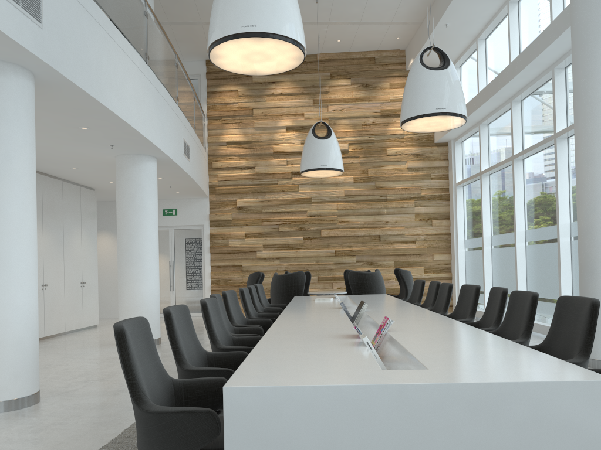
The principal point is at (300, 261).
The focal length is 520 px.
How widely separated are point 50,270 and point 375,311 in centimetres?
711

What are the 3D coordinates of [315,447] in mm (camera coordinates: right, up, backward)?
(58, -719, -2005)

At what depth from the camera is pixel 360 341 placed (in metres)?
3.14

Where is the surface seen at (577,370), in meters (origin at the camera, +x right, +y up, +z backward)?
(1.16, -0.46, -2.17)

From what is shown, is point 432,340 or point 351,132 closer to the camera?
point 432,340

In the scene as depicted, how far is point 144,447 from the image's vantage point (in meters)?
2.23

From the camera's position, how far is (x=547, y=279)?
8.80 metres

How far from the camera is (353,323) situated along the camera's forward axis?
529cm

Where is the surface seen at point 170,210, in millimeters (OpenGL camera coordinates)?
(-3397, 1318, -13598)

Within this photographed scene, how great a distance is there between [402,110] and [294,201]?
260 inches

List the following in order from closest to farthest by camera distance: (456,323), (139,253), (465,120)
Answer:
(456,323) → (465,120) → (139,253)

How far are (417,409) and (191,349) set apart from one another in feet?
5.91

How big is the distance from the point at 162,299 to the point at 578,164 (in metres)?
10.5

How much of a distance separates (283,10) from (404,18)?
8337 millimetres

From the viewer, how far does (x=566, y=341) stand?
3273 mm

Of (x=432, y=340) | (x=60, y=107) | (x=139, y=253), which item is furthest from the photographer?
(x=139, y=253)

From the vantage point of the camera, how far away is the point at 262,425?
2013mm

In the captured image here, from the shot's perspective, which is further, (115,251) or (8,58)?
(115,251)

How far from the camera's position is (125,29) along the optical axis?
676 cm

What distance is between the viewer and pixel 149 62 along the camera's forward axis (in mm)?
7771

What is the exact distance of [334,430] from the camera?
2.00 m

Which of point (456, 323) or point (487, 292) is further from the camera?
point (487, 292)

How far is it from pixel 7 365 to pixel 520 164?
880 cm
